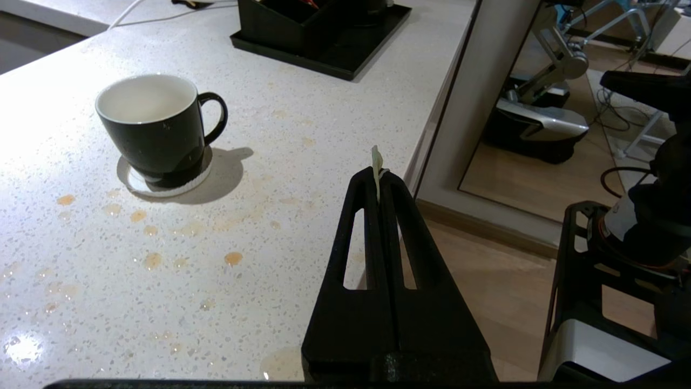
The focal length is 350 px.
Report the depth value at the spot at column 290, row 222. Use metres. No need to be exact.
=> 0.38 m
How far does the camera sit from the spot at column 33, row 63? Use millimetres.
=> 535 mm
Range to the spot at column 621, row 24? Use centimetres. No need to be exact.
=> 293 cm
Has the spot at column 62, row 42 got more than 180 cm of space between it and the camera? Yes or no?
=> No
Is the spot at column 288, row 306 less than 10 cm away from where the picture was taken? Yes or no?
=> No
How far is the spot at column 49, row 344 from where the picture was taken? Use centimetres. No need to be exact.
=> 27 cm
